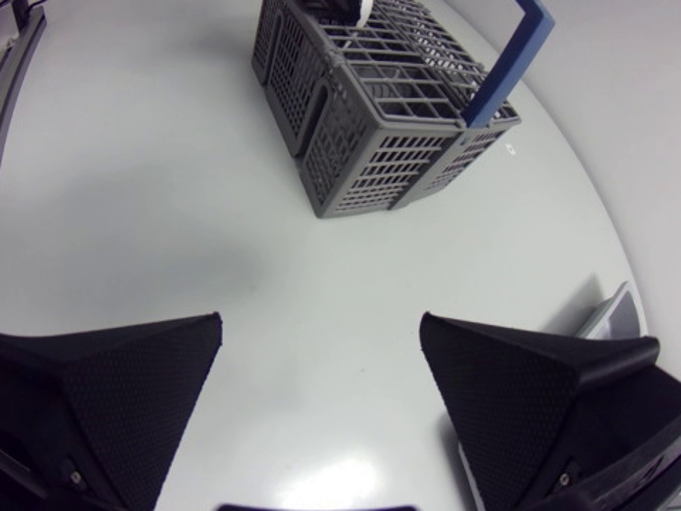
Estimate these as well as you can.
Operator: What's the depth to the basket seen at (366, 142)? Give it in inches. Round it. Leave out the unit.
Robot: 6
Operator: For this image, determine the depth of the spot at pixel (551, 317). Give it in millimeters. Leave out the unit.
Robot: 312
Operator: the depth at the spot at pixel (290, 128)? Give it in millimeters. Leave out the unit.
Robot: 252
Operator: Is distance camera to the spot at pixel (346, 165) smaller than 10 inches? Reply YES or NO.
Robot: YES
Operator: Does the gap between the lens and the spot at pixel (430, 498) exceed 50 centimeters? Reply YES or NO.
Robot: NO
